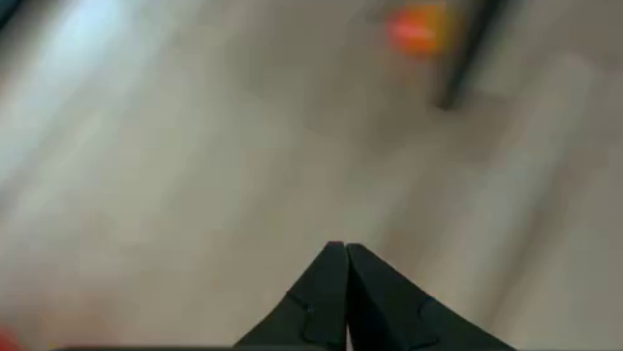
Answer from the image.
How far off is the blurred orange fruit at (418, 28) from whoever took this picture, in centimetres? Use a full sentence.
Along the camera's viewing axis, the blurred orange fruit at (418, 28) is 27.0 cm out.
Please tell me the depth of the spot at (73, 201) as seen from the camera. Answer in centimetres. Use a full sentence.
The camera sees the spot at (73, 201) at a depth of 28.0 cm.
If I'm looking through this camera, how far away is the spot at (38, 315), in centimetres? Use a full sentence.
In camera coordinates, the spot at (38, 315) has a depth of 25.9 cm.
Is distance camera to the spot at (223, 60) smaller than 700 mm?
Yes.
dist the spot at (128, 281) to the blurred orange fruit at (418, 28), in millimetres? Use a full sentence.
The actual distance between the spot at (128, 281) and the blurred orange fruit at (418, 28) is close to 247 mm.
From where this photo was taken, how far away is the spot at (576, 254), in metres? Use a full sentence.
In camera coordinates, the spot at (576, 254) has a depth of 0.236 m.
